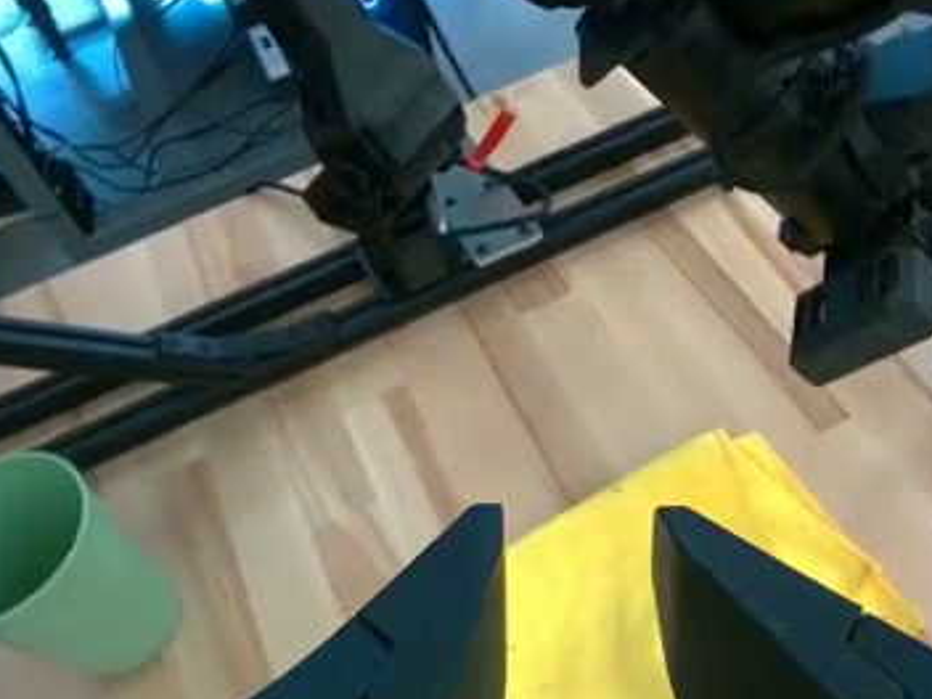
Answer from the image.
> Which way is the cloth at pixel (607,615) from the hand, and how far along each of the hand's axes?
right 0.035 metres, down 0.206 metres and forward 0.278 metres
